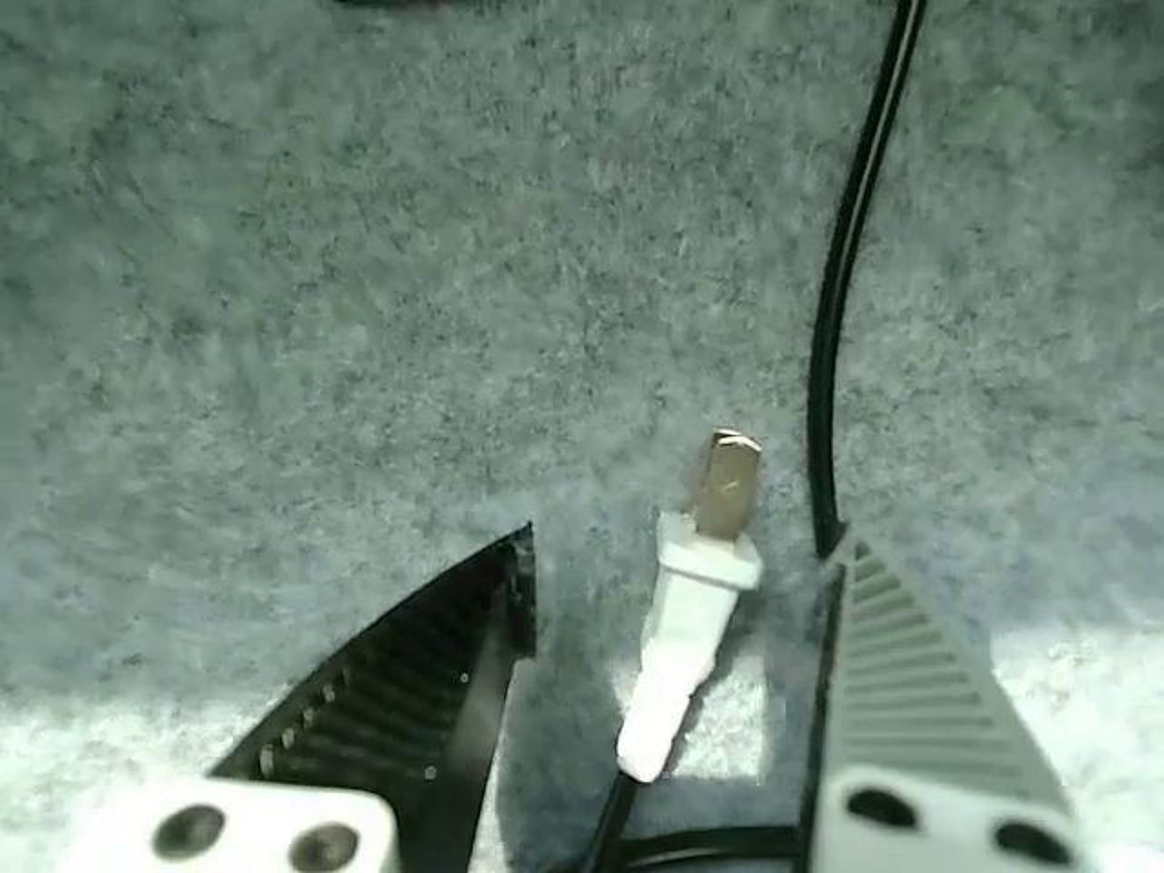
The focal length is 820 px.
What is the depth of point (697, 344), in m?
0.130
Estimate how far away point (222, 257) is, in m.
0.126
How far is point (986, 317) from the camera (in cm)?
13.1
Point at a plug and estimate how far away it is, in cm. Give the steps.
Pixel: (710, 562)
Edges: (672, 746), (731, 432)
Size in the image = √((731 − 672)² + (746 − 432)²) = 319 px
Real size ≈ 5.3 cm
Distance = focal length × real size ÷ size in the image = 820 × 5.3 ÷ 319 = 13.6 cm
